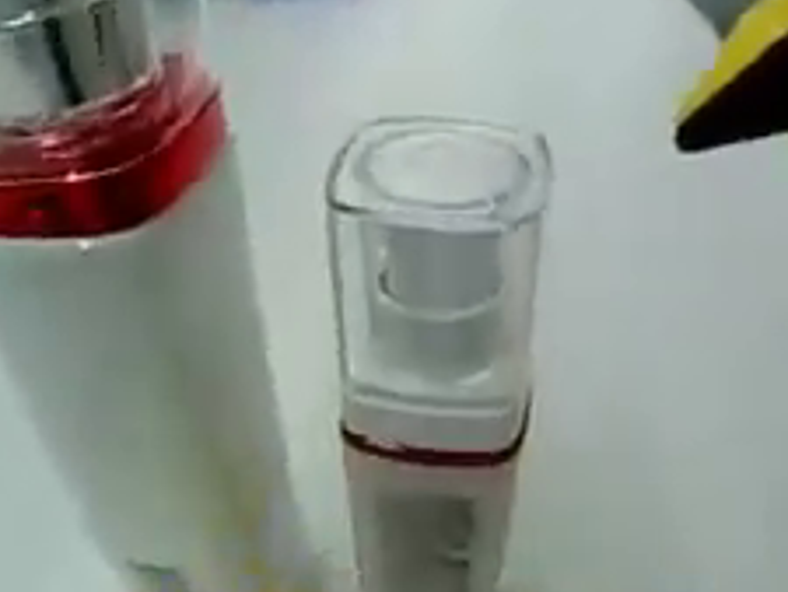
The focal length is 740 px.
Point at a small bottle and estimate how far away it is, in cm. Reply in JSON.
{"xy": [436, 394], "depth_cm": 10.1}
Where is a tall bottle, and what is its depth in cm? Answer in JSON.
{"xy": [106, 243], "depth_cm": 9.0}
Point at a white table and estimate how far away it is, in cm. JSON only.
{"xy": [744, 366], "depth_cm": 23.9}
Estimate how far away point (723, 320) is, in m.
0.259
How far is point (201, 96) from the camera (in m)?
0.099
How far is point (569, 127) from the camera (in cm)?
39.1
